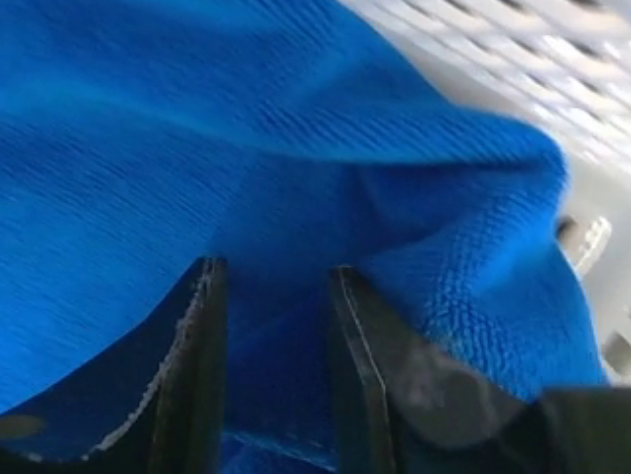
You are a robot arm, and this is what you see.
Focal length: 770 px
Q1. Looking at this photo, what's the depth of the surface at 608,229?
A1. 6.5 inches

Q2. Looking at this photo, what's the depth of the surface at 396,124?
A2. 5.0 inches

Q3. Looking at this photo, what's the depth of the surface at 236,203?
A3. 5.8 inches

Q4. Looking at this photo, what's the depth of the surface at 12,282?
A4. 6.0 inches

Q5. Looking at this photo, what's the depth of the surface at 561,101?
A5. 4.5 inches

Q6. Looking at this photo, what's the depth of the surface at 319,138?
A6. 5.1 inches

